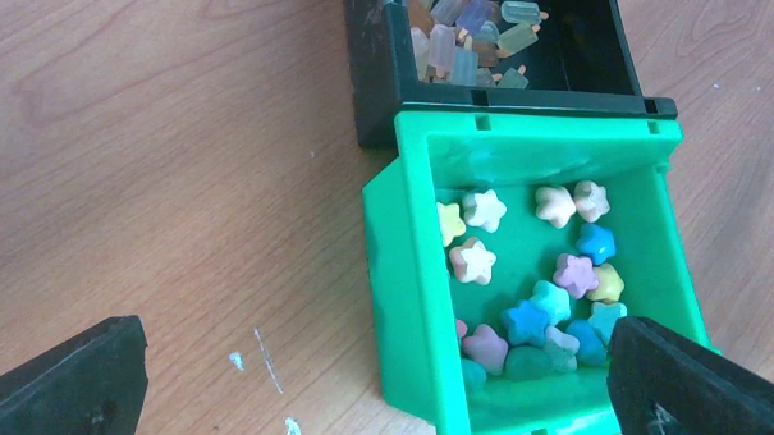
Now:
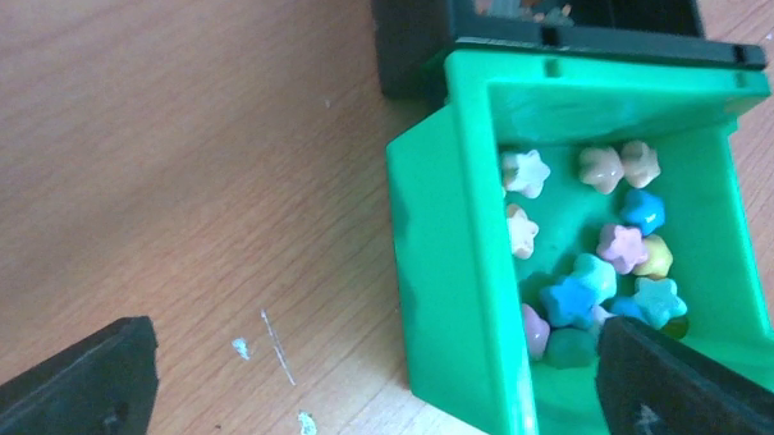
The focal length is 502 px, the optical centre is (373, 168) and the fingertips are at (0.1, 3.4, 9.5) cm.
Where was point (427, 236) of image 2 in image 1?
[391, 264]
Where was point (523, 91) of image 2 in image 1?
[466, 142]
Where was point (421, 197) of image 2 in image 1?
[386, 231]
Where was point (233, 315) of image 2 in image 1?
[230, 332]
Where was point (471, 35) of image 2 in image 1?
[414, 99]
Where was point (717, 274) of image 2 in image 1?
[661, 298]
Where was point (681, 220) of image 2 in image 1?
[630, 251]
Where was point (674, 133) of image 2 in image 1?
[619, 174]
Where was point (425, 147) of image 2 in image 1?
[387, 189]
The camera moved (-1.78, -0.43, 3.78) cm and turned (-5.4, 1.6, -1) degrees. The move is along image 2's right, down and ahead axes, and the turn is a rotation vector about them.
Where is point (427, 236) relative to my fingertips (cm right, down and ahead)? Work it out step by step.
Match in image 1: (391, 264)
Lens distortion: small
With the camera's turn undone = (391, 264) rotated by (5.4, -1.6, 1) degrees = (376, 216)
Parallax in x = 376 - 427 = -51 px
Pixels from centre = 376 - 373 = 3 px
Depth = (focal length × move right - pixels from centre × move ahead) / parallax = (502 × (-1.78) - 3 × 3.78) / (-51) = (-893.56 - 11.34) / (-51) = -904.9 / (-51) = 17.7 cm
Right of the camera = (x - centre x) × depth / focal length = (427 - 373) × 17.7 / 502 = 1.9 cm
Down from the camera = (y - centre y) × depth / focal length = (236 - 168) × 17.7 / 502 = 2.4 cm
Offset = (right, down, depth) - fingertips = (1.9, 2.4, 17.7) - (0.1, 3.4, 9.5) = (1.8, -1.0, 8.2) cm
Is that point where the fingertips would close? no
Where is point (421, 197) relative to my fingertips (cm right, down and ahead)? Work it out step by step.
Match in image 1: (386, 231)
Lens distortion: small
With the camera's turn undone = (386, 231) rotated by (5.4, -1.6, 1) degrees = (371, 183)
Parallax in x = 371 - 421 = -50 px
Pixels from centre = 371 - 373 = -2 px
Depth = (focal length × move right - pixels from centre × move ahead) / parallax = (502 × (-1.78) - (-2) × 3.78) / (-50) = (-893.56 - (-7.56)) / (-50) = -886 / (-50) = 17.7 cm
Right of the camera = (x - centre x) × depth / focal length = (421 - 373) × 17.7 / 502 = 1.7 cm
Down from the camera = (y - centre y) × depth / focal length = (197 - 168) × 17.7 / 502 = 1.0 cm
Offset = (right, down, depth) - fingertips = (1.7, 1.0, 17.7) - (0.1, 3.4, 9.5) = (1.6, -2.4, 8.2) cm
Is that point where the fingertips would close? no
